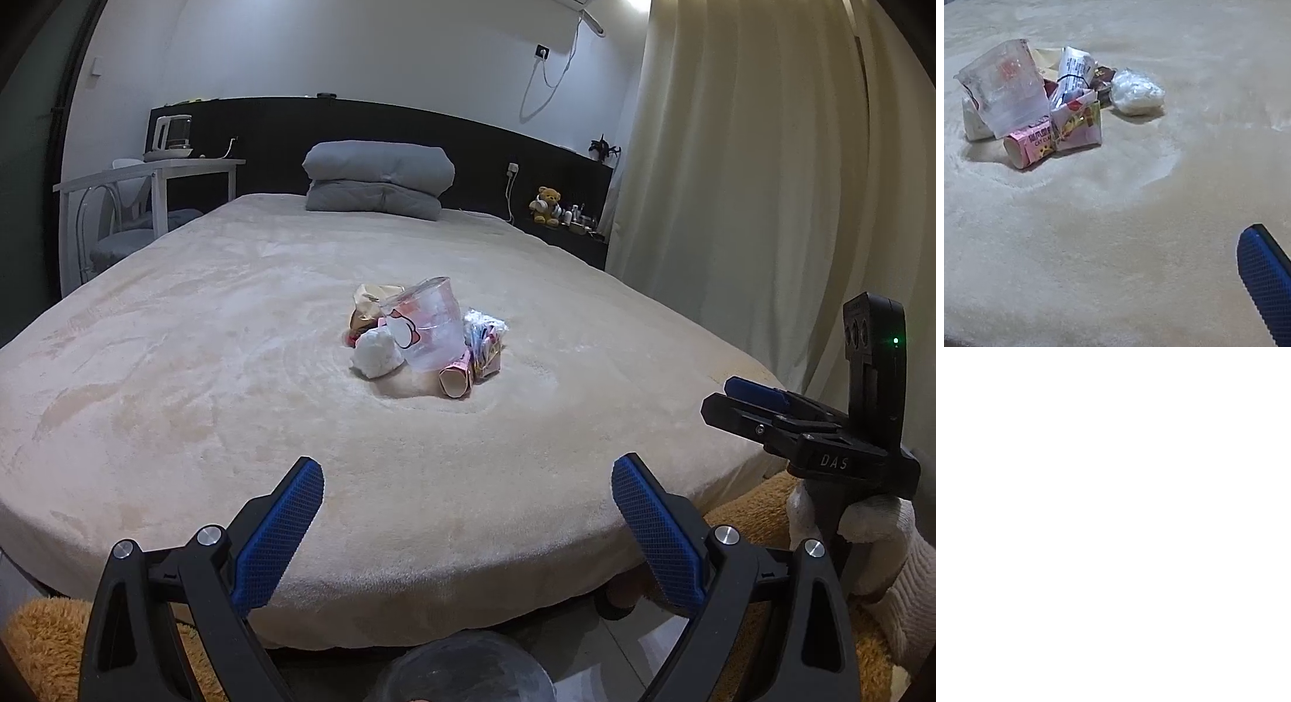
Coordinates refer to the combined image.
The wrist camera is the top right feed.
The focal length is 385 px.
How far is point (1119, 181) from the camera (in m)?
0.304
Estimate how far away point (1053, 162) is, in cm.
33.5
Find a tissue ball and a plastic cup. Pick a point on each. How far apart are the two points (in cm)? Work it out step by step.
Tissue ball: at (1136, 92), depth ≈ 39.0 cm
Plastic cup: at (1001, 92), depth ≈ 33.5 cm
Offset in the image plane ≈ 12.7 cm
Depth offset = 39.0 - 33.5 = 5.5 cm
Straight-line distance = √(offset in the image plane² + depth offset²) = √(12.7² + 5.5²) = 13.8 cm
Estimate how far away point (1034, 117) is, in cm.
34.5
